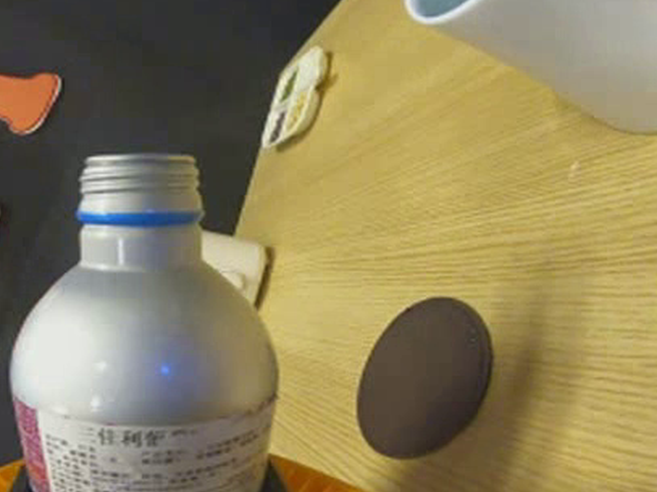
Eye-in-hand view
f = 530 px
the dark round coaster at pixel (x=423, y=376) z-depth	26.7cm
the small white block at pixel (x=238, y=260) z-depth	54.6cm
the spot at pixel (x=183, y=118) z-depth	90.8cm
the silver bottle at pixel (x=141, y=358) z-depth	9.2cm
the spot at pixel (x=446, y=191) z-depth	30.3cm
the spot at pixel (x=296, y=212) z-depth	54.2cm
